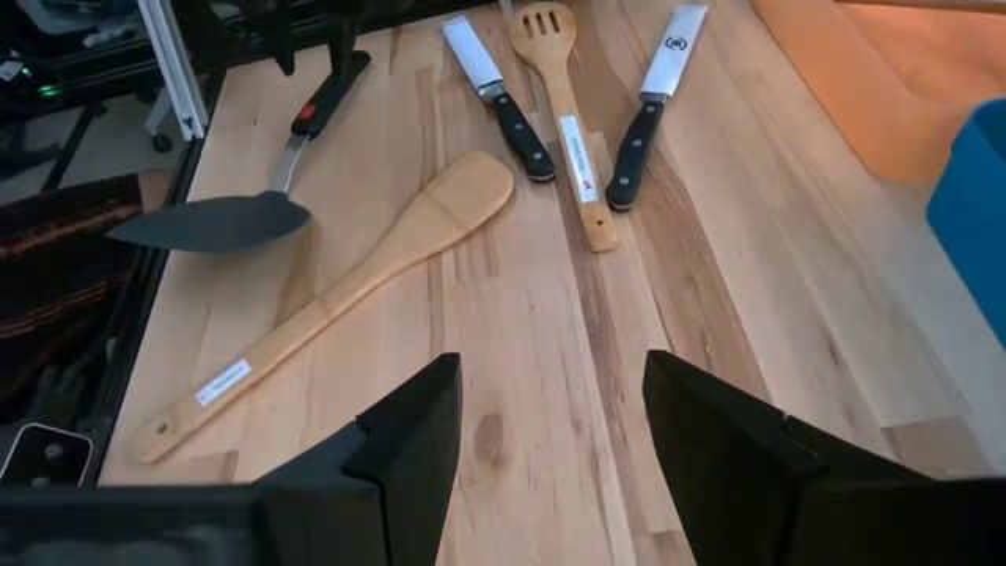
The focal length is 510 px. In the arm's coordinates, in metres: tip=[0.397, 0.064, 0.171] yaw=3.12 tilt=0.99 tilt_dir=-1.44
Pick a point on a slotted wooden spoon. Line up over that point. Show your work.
Slotted wooden spoon: at (561, 117)
Going straight down, the gripper lands at: (619, 521)
Offset right in the picture ~ -0.010 m
Offset up in the picture ~ 0.291 m
Picture right, in the arm's axes = (cos(yaw), sin(yaw)) = (cos(3.12), sin(3.12)) = (-1.000, 0.022)
Picture up, in the arm's axes = (-sin(yaw), cos(yaw)) = (-0.022, -1.000)
Move = offset right * picture right + offset up * picture up = -0.010 * (-1.000, 0.022) + 0.291 * (-0.022, -1.000) = (0.004, -0.291) m
Goal = tip + move = (0.397, 0.064) + (0.004, -0.291) = (0.401, -0.227) m
Length of the move = sqrt(0.004**2 + (-0.291)**2) = 0.291 m
Lined up before the move (within 0.02 m)? 0.291 >= 0.02, so no
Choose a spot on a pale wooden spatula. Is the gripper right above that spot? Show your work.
Pale wooden spatula: at (338, 299)
Going straight down, the gripper lands at: (619, 521)
Offset right in the picture ~ -0.175 m
Offset up in the picture ~ 0.145 m
Picture right, in the arm's axes = (cos(yaw), sin(yaw)) = (cos(3.12), sin(3.12)) = (-1.000, 0.022)
Picture up, in the arm's axes = (-sin(yaw), cos(yaw)) = (-0.022, -1.000)
Move = offset right * picture right + offset up * picture up = -0.175 * (-1.000, 0.022) + 0.145 * (-0.022, -1.000) = (0.172, -0.149) m
Goal = tip + move = (0.397, 0.064) + (0.172, -0.149) = (0.569, -0.085) m
Length of the move = sqrt(0.172**2 + (-0.149)**2) = 0.228 m
Lined up (within 0.02 m)? 0.228 >= 0.02, so no
